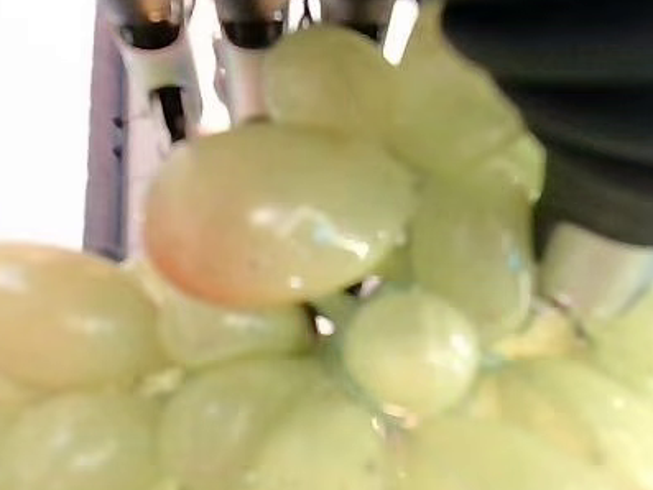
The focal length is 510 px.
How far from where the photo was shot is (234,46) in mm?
99

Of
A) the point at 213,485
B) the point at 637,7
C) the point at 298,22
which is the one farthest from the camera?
the point at 298,22

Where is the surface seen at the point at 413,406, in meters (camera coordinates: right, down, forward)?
(0.013, 0.024, 0.077)

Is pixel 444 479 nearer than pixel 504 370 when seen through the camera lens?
Yes

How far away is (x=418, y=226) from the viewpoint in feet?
0.274

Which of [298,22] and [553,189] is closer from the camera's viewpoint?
[553,189]

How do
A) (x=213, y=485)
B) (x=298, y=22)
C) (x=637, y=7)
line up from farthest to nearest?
(x=298, y=22), (x=213, y=485), (x=637, y=7)

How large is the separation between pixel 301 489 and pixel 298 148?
47 mm

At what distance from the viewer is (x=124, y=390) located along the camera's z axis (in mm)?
83

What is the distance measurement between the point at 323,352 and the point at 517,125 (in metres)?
0.050

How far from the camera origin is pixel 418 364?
0.076 m

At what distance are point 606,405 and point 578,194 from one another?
35 millimetres

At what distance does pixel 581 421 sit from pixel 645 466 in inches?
0.46

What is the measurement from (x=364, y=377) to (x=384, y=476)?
0.014 meters

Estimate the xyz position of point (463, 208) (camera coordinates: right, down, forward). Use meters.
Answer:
(0.022, -0.006, 0.085)

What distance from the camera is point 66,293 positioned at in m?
0.085

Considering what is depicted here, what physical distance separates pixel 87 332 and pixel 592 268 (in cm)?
7.9

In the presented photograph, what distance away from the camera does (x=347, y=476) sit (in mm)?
69

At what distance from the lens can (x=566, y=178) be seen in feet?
0.244

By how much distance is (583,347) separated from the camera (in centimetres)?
9.4

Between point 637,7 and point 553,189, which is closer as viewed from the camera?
point 637,7

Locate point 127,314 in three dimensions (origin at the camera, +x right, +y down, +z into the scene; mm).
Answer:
(-32, 11, 82)

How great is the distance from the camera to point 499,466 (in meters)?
0.071
